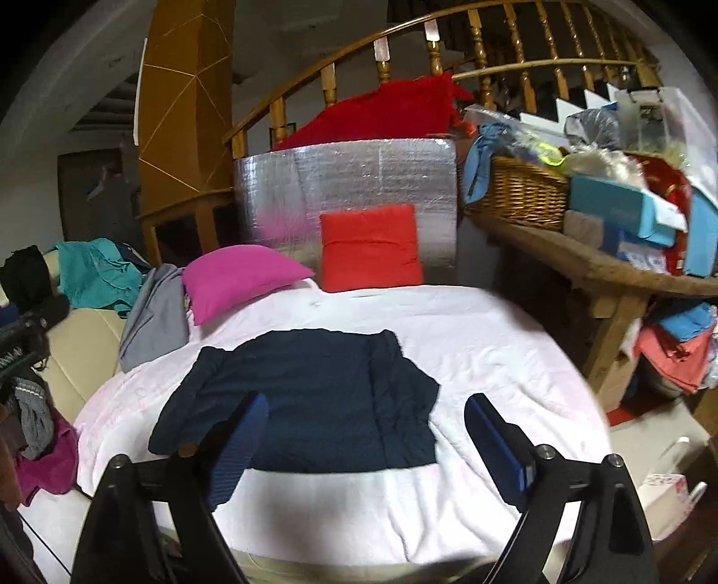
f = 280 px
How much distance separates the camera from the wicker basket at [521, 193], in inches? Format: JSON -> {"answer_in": 25.7}
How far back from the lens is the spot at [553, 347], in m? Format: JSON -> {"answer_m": 0.563}
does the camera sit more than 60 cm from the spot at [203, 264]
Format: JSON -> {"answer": true}
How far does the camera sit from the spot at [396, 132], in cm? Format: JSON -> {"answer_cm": 92.2}
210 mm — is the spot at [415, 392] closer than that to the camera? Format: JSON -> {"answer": false}
